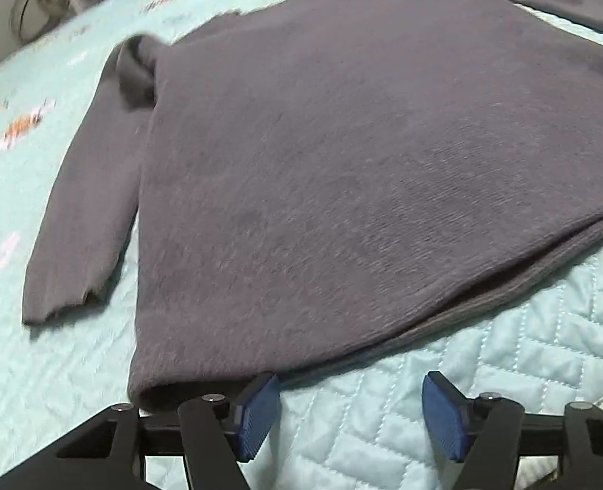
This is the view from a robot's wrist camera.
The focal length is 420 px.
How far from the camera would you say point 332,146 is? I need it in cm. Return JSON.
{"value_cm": 25.6}
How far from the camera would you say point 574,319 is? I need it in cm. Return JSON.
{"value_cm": 14.8}
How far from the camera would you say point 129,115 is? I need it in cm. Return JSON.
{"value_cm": 36.9}
